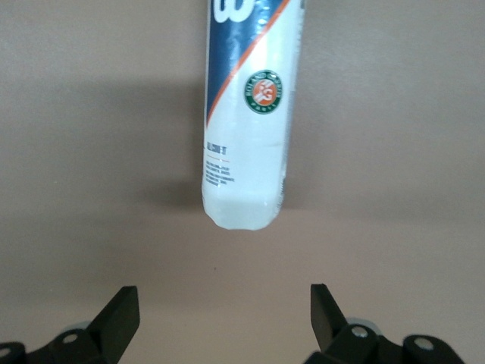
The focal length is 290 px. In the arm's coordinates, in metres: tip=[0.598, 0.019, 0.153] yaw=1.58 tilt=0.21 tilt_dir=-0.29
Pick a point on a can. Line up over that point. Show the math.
Can: pixel (253, 34)
Where the gripper would land: (236, 220)
Error right in the picture ≈ 0.015 m
Error up in the picture ≈ 0.141 m
Picture right, in the arm's axes = (cos(yaw), sin(yaw)) = (cos(1.58), sin(1.58)) = (-0.009, 1.000)
Picture up, in the arm's axes = (-sin(yaw), cos(yaw)) = (-1.000, -0.009)
Move = error right × picture right + error up × picture up = 0.015 × (-0.009, 1.000) + 0.141 × (-1.000, -0.009) = (-0.141, 0.014) m
Goal = tip + move = (0.598, 0.019) + (-0.141, 0.014) = (0.457, 0.033) m
Length of the move = √((-0.141)² + 0.014²) = 0.142 m
Lined up before moving (within 0.02 m)? 0.142 ≥ 0.02, so no
